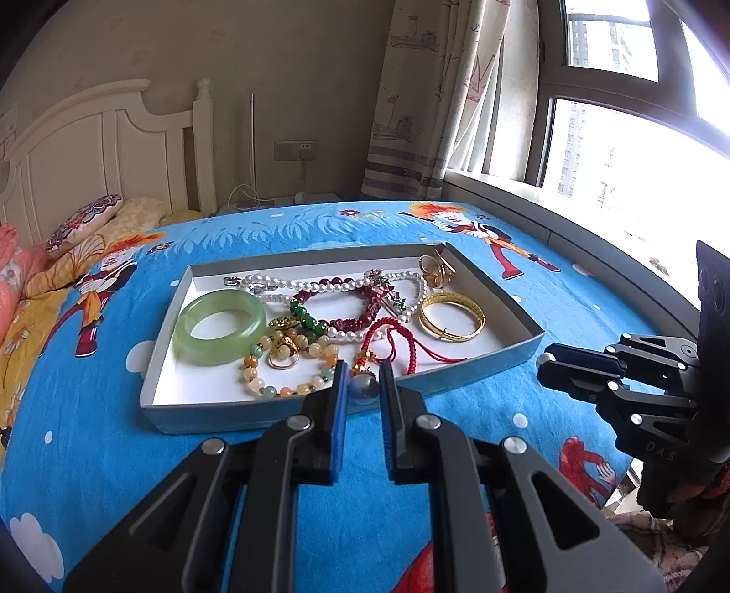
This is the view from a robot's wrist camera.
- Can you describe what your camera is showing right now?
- A black gripper holds a small round grey bead or pearl in front of a shallow tray of jewellery on a bed with a blue cartoon-print cover, with a second gripper on the right and a bright window behind.
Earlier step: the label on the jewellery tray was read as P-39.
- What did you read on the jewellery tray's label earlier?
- The label on the jewellery tray read P-39.
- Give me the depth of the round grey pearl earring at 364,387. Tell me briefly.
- The depth is 11.9 cm.
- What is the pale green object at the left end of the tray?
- It is a smooth, pale green bangle that looks like jade.
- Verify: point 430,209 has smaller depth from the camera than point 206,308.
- No.
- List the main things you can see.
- Bed, headboard, pillows, shallow tray, bangles, beaded jewellery, rings, red cord, curtain, window, grippers
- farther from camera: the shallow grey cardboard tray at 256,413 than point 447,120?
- No.
